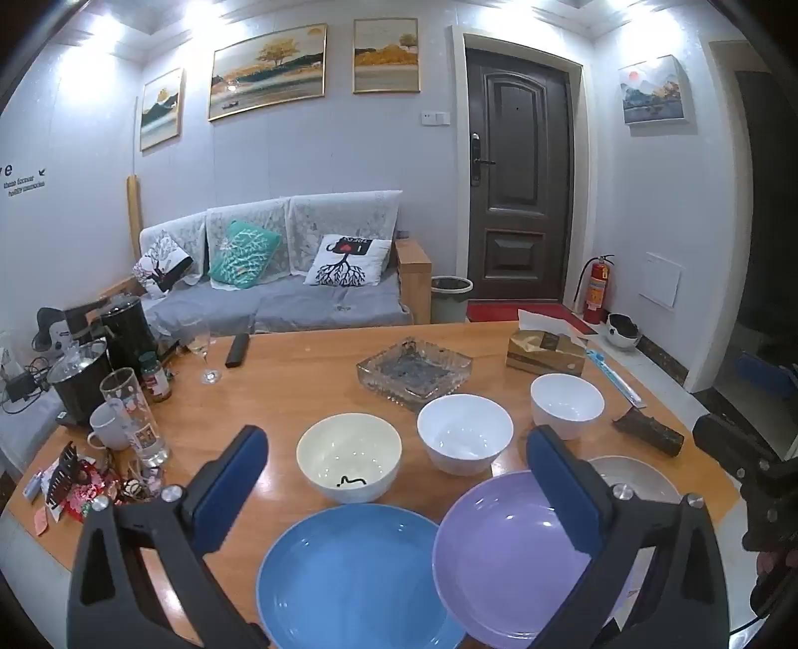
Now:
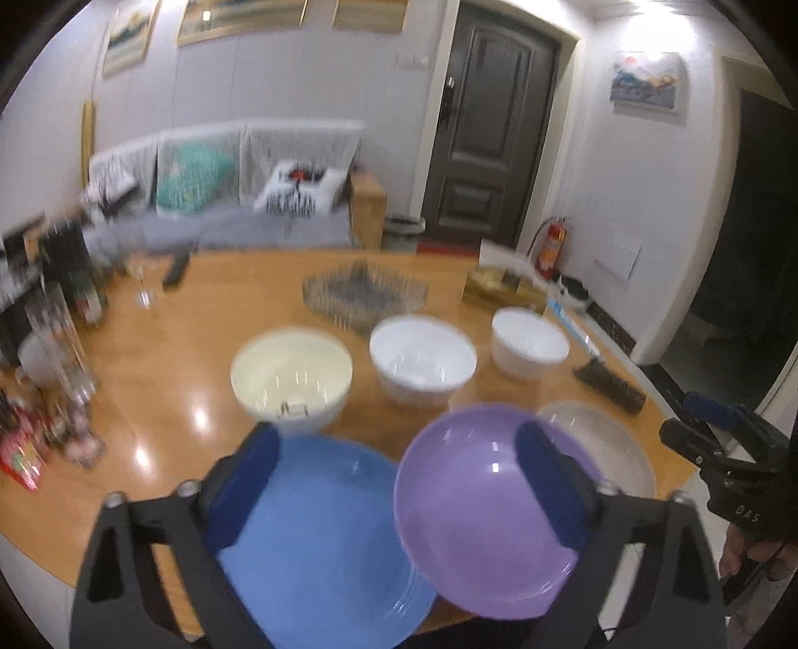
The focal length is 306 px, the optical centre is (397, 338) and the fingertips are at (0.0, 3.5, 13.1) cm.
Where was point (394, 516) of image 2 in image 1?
[432, 568]
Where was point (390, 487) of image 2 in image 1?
[431, 545]
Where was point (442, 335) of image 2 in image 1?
[482, 408]
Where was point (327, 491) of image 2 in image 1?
[376, 550]
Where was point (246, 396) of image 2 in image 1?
[310, 469]
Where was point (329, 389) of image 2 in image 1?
[383, 462]
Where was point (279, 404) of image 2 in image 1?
[340, 476]
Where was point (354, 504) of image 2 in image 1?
[401, 561]
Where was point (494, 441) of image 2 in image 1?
[529, 500]
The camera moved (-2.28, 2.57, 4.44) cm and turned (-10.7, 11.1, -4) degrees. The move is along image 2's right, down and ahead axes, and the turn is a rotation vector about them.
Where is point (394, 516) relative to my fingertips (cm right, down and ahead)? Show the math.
In image 1: (432, 568)
Lens distortion: too large to triangulate
Depth by eye ≈ 16.7 cm
Right of the camera ≈ -0.2 cm
Down from the camera ≈ 11.0 cm
From the fingertips = (right, down, depth) − fingertips = (-0.2, 11.0, 16.7) − (0.0, 3.5, 13.1) = (-0.2, 7.5, 3.6) cm
Between the fingers? no
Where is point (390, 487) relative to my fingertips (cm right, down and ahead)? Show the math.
In image 1: (431, 545)
Lens distortion: too large to triangulate
Depth by eye ≈ 24.6 cm
Right of the camera ≈ -0.6 cm
Down from the camera ≈ 13.1 cm
From the fingertips = (right, down, depth) − fingertips = (-0.6, 13.1, 24.6) − (0.0, 3.5, 13.1) = (-0.6, 9.6, 11.5) cm
Between the fingers? no
